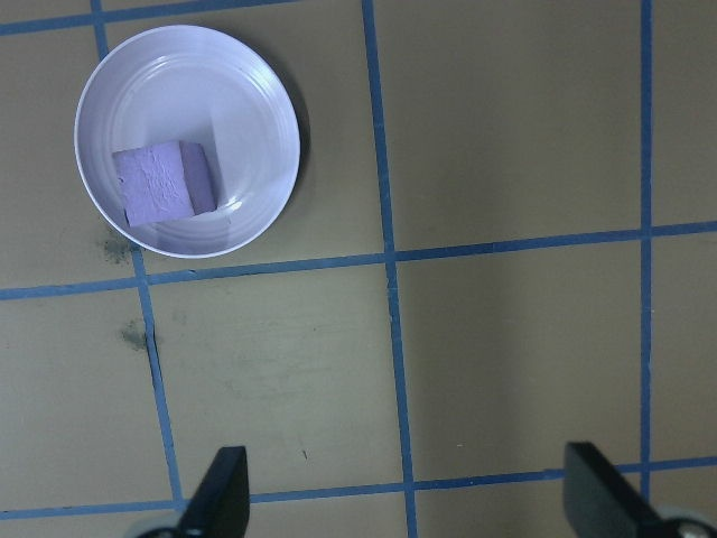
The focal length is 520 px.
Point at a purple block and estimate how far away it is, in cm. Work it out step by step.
Position in the image: (165, 179)
Edges: (121, 191), (208, 173)
Apparent span = sqrt((208 - 121)**2 + (191 - 173)**2) = 89 px
Real span ~ 7.4 cm
Depth = focal length * real span / apparent span = 520 * 7.4 / 89 = 43.2 cm
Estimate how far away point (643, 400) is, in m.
0.51
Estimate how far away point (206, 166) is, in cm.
46.9
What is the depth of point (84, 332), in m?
0.51
